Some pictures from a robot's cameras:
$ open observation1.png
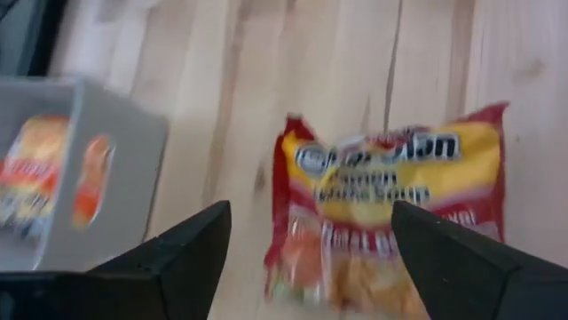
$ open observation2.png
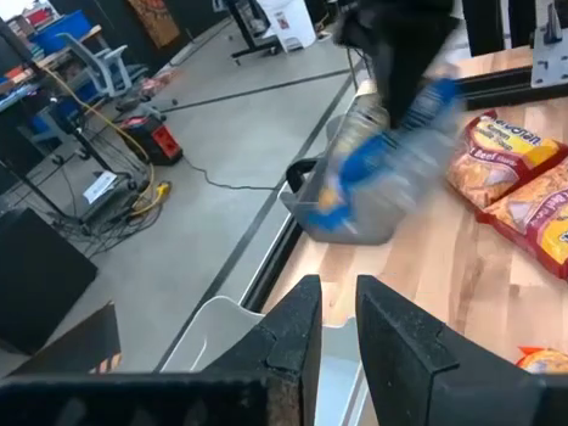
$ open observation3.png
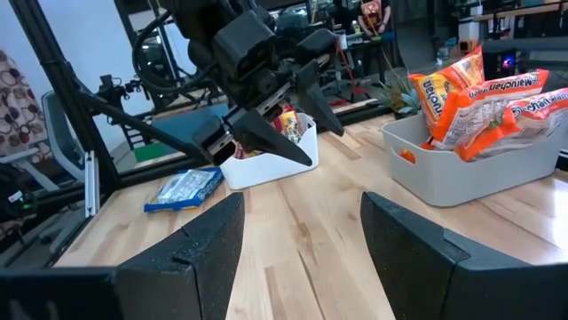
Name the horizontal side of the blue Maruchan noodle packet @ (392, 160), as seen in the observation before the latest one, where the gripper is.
left

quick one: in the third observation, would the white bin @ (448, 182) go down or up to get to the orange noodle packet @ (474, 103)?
up

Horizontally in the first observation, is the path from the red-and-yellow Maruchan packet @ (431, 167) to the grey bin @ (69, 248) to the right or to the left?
left

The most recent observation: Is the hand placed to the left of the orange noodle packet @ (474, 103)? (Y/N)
Y

